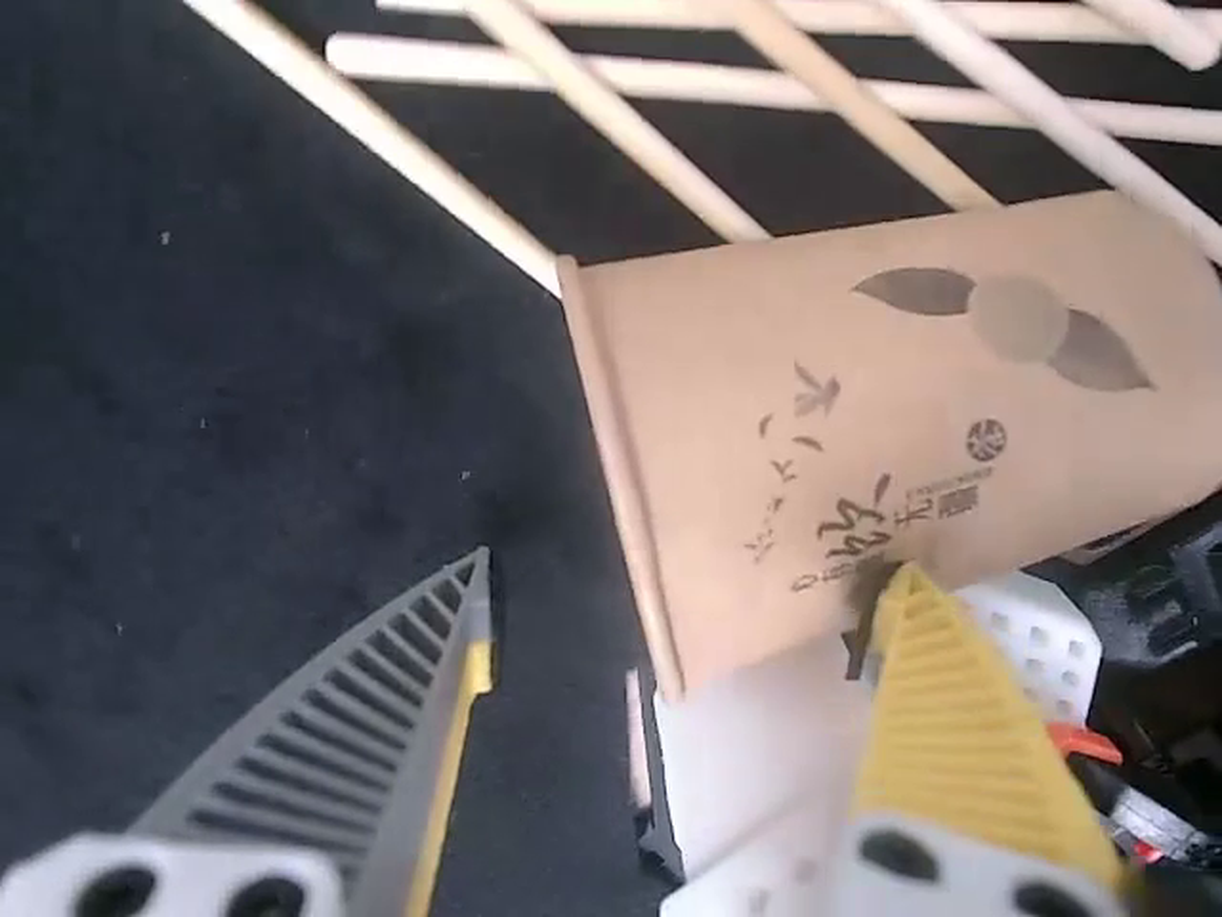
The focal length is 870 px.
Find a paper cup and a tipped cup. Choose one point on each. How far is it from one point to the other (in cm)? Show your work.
Paper cup: at (898, 442), depth ≈ 14.4 cm
Tipped cup: at (877, 402), depth ≈ 14.2 cm
Gap across the image ≈ 0.8 cm
Depth gap = 14.4 − 14.2 = 0.2 cm
Total distance = √(gap across the image² + depth gap²) = √(0.8² + 0.2²) = 0.8 cm
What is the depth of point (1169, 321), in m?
0.16
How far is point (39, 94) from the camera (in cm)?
14.7
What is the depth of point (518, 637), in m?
0.20
